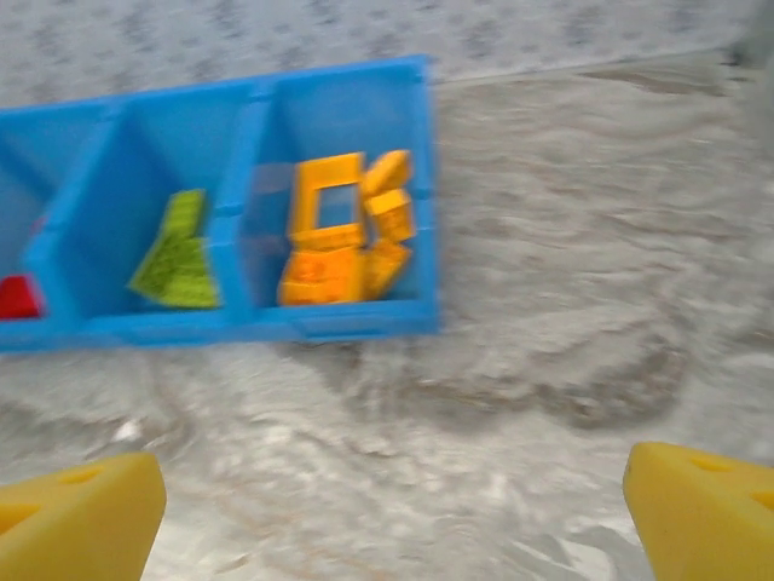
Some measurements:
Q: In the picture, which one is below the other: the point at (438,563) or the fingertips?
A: The point at (438,563)
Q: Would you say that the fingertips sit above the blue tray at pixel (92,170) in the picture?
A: No
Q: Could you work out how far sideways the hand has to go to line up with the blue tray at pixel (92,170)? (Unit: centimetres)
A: Left: 25.6 cm
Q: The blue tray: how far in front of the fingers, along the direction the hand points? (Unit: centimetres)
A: 34.3 cm
